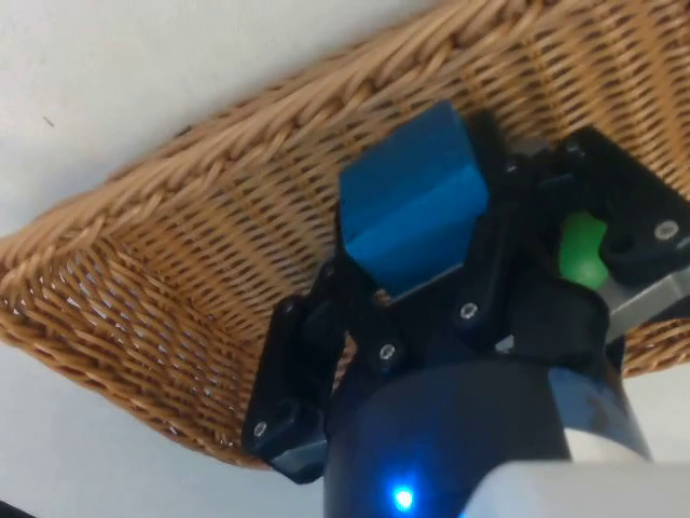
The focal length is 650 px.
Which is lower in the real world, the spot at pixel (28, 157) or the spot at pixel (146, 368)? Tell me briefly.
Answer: The spot at pixel (28, 157) is lower.
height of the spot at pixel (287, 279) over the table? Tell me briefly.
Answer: It's 15 mm up.
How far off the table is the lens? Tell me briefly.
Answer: The camera is at 225 mm.
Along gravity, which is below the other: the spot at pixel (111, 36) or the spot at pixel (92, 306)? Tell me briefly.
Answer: The spot at pixel (111, 36) is lower.
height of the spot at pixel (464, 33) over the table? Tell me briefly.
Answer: Its height is 65 mm.
